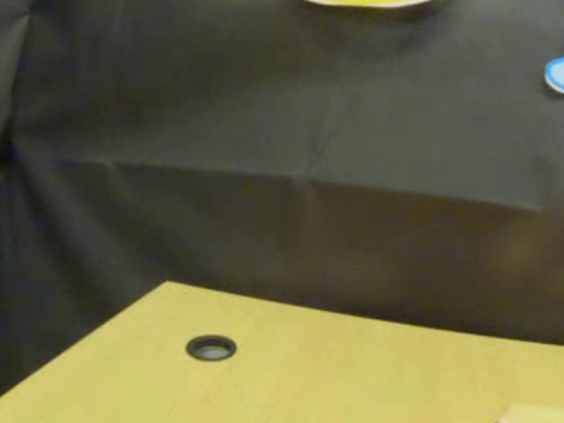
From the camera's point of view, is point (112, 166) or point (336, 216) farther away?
point (112, 166)
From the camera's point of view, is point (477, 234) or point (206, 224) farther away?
point (206, 224)
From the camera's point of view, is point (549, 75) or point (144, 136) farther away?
point (144, 136)
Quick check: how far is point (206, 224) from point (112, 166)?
20.3 centimetres
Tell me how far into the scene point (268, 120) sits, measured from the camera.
59.1 centimetres
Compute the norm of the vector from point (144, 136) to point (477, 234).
50.5 centimetres
